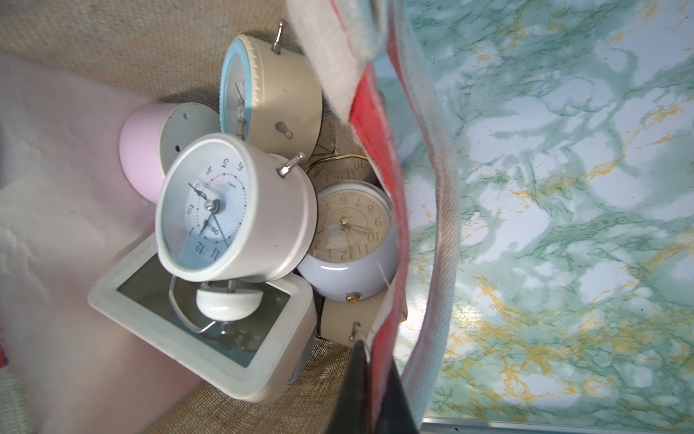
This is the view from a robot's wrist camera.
**Tell me which of the spot at (240, 223) and the spot at (131, 271) sits nearer to the lens.**
That's the spot at (240, 223).

**Tell me which of the spot at (171, 161) and the spot at (214, 340) sits nearer to the lens.**
That's the spot at (214, 340).

**Tell me which of the spot at (543, 323) and the spot at (96, 16) sits nearer to the lens.**
That's the spot at (96, 16).

**what depth is the spot at (200, 83) at
No need to be exact.**
Roughly 21 cm.

**Q: distance between the spot at (543, 323) and the spot at (96, 16)? No need to be exact.**
I get 42 cm.

